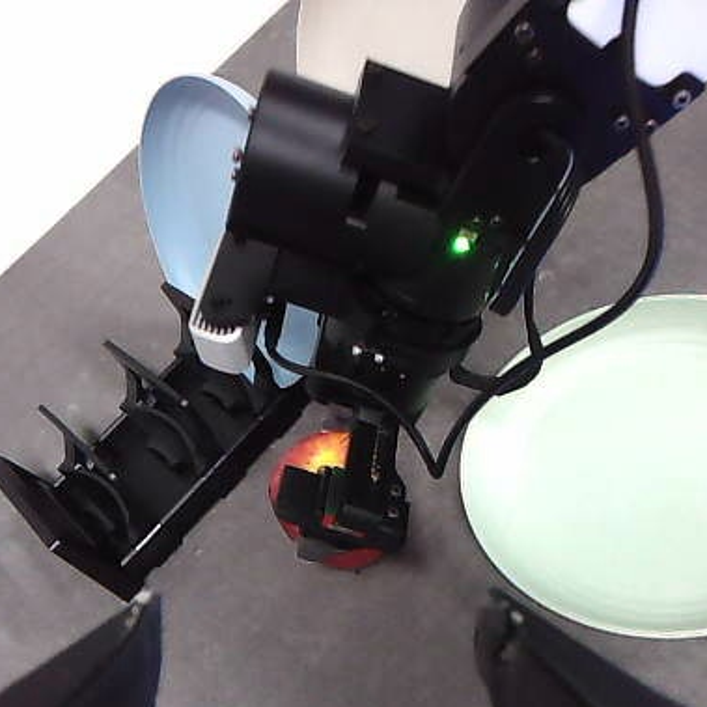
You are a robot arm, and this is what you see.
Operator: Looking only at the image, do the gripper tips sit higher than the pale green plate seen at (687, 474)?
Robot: No.
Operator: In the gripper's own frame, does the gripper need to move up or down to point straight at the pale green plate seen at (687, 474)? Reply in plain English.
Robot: You'd move down.
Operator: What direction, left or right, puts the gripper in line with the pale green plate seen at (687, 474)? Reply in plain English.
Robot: The answer is right.
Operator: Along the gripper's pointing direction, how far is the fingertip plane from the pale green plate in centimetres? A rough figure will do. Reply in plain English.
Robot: 29 centimeters forward.
